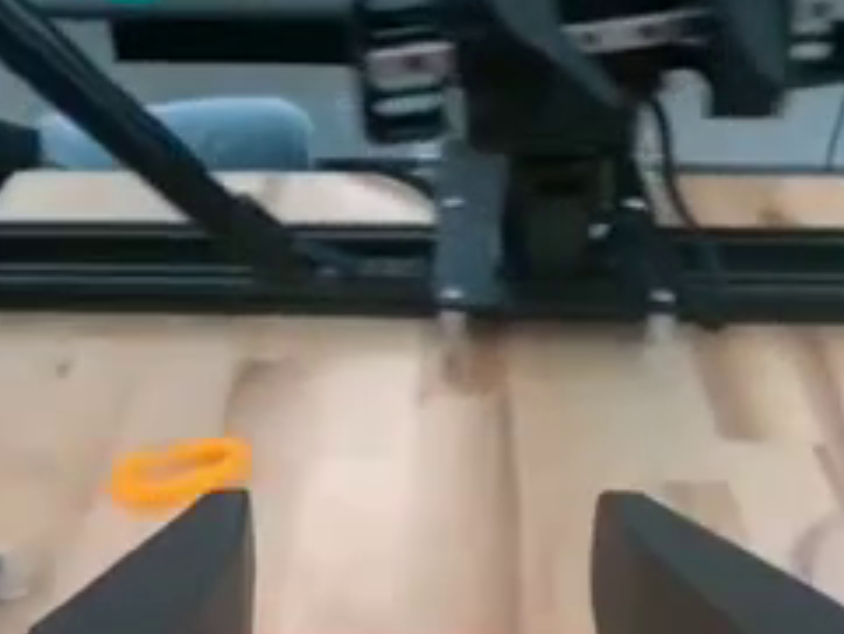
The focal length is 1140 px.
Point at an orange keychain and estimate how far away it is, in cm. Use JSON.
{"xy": [162, 478], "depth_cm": 49.7}
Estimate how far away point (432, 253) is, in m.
0.632
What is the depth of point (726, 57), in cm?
36.1
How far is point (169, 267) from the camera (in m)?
0.629
